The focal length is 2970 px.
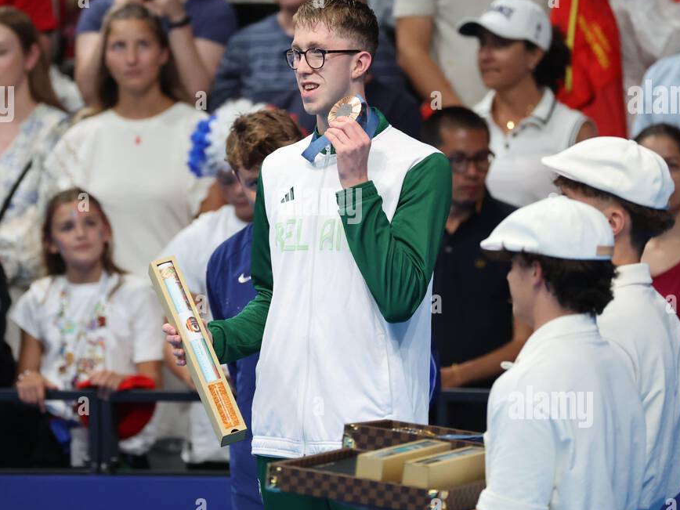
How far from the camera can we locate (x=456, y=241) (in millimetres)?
13488

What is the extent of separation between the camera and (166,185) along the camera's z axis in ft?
48.7

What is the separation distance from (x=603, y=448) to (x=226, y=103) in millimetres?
8306

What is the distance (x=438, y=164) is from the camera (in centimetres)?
795

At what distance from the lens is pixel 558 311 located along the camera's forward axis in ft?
22.1

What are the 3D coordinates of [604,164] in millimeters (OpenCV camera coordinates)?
(707, -243, 7953)

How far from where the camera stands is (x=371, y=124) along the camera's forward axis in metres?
8.21

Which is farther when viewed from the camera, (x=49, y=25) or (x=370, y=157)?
(x=49, y=25)

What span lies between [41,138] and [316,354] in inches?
300

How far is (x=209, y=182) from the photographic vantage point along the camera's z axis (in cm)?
1478

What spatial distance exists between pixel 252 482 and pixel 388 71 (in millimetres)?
5694

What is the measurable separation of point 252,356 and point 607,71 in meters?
5.73

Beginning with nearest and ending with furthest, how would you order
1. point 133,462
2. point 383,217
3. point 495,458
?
point 495,458
point 383,217
point 133,462

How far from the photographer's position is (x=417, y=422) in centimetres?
807

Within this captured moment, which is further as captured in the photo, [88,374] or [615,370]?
[88,374]

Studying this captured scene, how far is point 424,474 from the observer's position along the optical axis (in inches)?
255

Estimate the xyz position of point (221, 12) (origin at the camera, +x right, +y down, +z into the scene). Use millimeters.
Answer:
(-655, -1340, 16395)

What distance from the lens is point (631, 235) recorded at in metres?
8.04

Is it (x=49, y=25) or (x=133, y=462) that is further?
(x=49, y=25)

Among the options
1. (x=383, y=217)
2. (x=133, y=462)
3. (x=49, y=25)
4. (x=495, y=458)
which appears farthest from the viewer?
(x=49, y=25)

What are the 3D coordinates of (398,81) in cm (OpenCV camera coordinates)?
(30, -90, 1542)

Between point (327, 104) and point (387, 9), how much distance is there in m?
8.60

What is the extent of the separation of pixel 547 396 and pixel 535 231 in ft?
1.41
